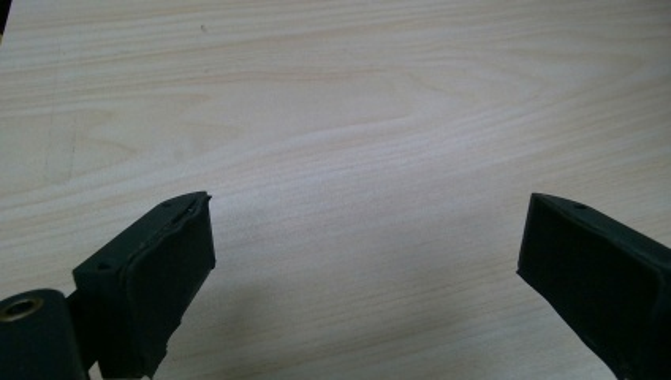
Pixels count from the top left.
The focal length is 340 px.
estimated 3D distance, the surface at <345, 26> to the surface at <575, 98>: 4.5 in.
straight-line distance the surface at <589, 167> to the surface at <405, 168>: 3.0 in.
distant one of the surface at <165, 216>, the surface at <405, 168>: The surface at <405, 168>.
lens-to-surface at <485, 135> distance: 5.7 in.
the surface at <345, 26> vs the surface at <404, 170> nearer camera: The surface at <404, 170>.
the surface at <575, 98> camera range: 6.2 in.
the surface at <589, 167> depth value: 5.5 in.
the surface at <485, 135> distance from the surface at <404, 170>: 1.6 in.
